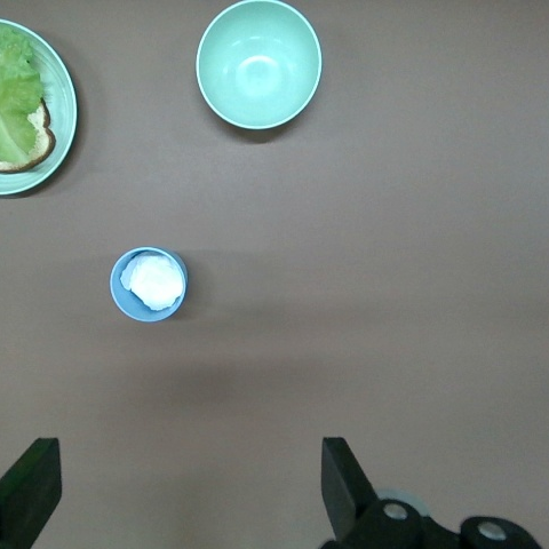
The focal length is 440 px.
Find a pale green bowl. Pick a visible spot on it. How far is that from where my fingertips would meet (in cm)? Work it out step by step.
Where the fingertips would meet: pixel (193, 447), depth: about 16.4 cm
Pale green bowl: pixel (259, 52), depth: about 51.2 cm
Forward = object depth - fingertip depth = 51.2 - 16.4 = 34.8 cm
Right of the fingertips: about 5.5 cm
Down from the fingertips: about -32.6 cm
Straight-line distance = sqrt(forward^2 + right^2 + down^2) = sqrt(34.8^2 + 5.5^2 + (-32.6)^2) = 48.0 cm
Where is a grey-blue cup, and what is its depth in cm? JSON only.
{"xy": [129, 303], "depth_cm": 51.3}
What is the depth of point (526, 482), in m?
0.59
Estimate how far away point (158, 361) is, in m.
0.58
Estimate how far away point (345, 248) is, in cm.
55.1
